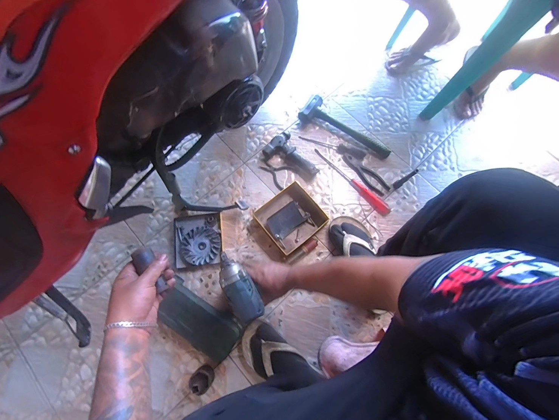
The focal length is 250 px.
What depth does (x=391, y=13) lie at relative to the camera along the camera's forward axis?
91.8 centimetres

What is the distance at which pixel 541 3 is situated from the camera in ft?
1.747

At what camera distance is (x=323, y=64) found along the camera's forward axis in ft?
3.909

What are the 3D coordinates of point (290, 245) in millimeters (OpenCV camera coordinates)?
(32, 108, 750)

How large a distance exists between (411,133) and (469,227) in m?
0.633

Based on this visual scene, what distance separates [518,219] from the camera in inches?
12.89

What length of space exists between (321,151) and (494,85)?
2.635ft

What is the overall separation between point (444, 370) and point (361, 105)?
0.884 m

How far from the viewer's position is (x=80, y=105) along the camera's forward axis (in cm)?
38.5

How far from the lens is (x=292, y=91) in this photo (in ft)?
4.100

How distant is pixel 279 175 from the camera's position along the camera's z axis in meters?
0.820

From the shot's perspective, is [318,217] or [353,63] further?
[353,63]

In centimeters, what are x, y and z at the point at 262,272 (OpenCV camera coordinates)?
(-4.0, 14.3, 56.9)

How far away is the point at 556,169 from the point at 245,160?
1074 millimetres

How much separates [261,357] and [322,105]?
813mm

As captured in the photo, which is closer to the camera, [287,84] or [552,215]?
[552,215]

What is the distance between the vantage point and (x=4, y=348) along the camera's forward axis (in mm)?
666

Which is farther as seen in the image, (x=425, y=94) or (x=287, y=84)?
(x=287, y=84)

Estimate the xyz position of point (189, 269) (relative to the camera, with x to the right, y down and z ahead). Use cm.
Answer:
(-26.5, 17.4, 73.1)

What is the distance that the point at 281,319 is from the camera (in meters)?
0.699

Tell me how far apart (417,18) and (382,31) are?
0.515ft

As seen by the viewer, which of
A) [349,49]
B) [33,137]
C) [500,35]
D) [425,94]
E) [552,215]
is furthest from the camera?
[349,49]

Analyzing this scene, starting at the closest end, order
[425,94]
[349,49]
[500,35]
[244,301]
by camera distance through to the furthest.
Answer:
1. [244,301]
2. [500,35]
3. [425,94]
4. [349,49]
